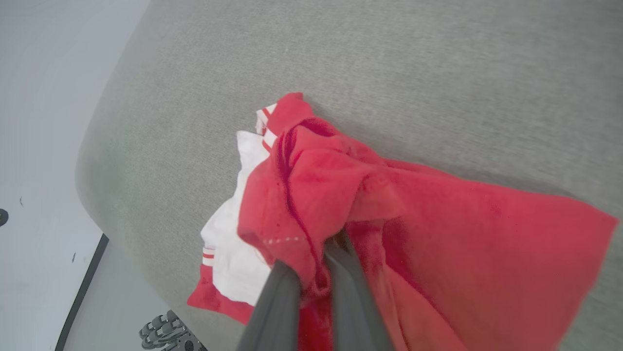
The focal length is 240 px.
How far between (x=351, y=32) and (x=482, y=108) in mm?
126

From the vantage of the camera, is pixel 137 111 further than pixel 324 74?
Yes

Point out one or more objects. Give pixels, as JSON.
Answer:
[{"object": "red cloth", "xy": [413, 219]}]

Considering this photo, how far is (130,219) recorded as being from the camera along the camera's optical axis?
315 millimetres

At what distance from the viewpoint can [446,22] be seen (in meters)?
0.180

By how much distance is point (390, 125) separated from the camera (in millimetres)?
175

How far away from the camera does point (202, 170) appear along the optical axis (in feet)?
0.824

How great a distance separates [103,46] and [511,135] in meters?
1.027

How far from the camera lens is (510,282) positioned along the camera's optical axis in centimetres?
11.6

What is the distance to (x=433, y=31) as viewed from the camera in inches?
7.15

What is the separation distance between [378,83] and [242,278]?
17.6cm

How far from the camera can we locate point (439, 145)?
0.159 metres

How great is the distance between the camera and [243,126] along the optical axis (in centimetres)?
23.5

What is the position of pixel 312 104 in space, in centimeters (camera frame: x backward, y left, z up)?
(-20.7, -0.1, 6.1)

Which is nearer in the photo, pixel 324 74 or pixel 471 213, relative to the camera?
pixel 471 213

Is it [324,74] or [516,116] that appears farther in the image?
[324,74]

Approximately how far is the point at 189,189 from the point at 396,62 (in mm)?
234

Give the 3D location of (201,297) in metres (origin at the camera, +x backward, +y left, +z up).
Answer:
(-0.199, 0.092, -0.102)
